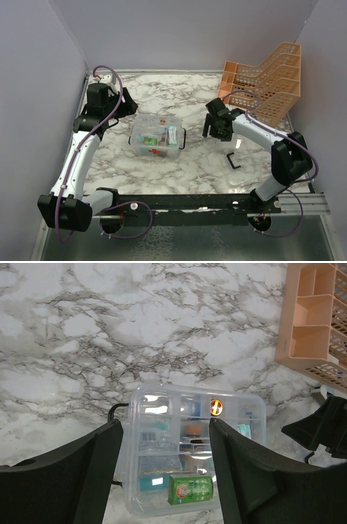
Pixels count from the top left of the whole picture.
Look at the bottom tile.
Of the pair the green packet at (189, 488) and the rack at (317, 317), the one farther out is the rack.
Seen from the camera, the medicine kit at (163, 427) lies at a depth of 27 centimetres.
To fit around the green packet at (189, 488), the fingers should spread 3 centimetres.
